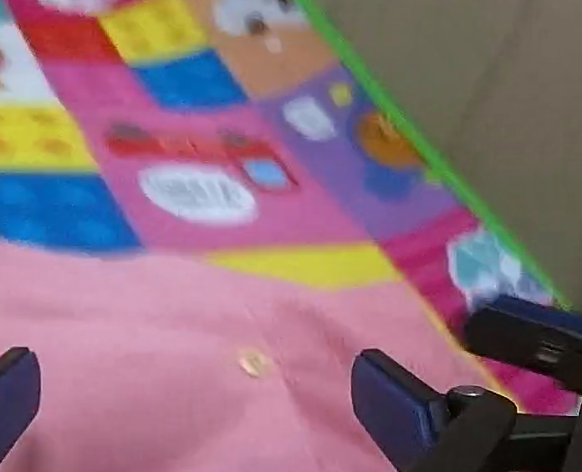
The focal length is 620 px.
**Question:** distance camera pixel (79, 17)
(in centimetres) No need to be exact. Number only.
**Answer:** 65

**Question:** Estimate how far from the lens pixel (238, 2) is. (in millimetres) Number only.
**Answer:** 667

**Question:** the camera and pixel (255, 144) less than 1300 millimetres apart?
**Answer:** yep

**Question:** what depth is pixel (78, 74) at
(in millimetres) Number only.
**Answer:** 560

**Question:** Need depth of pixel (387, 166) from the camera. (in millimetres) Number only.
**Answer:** 566

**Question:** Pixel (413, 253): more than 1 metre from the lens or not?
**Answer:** nope

